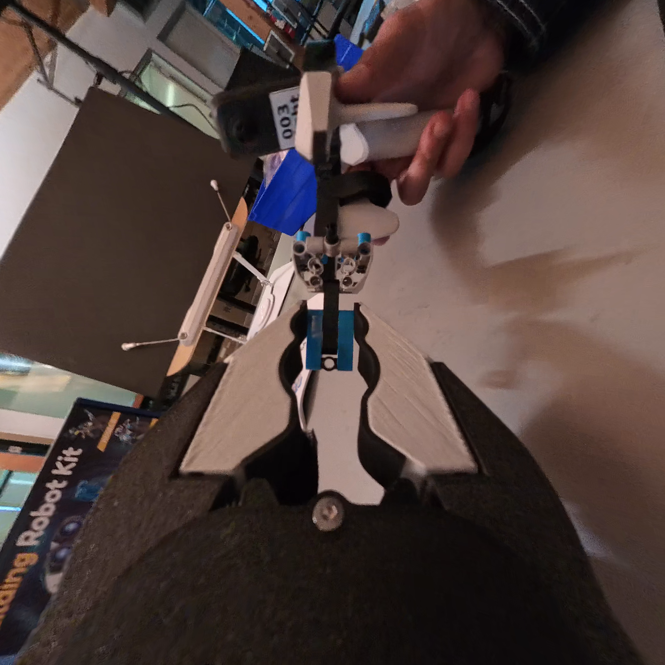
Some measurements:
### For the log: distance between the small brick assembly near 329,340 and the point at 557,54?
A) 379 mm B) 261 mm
B

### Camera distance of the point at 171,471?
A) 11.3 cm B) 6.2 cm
B

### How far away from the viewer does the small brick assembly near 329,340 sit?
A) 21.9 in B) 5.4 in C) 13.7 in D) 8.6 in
B

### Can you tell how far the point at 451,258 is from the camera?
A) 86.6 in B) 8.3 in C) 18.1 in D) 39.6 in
B

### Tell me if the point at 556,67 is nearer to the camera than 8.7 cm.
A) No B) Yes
A

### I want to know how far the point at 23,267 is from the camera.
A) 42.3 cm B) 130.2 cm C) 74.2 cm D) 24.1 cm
A

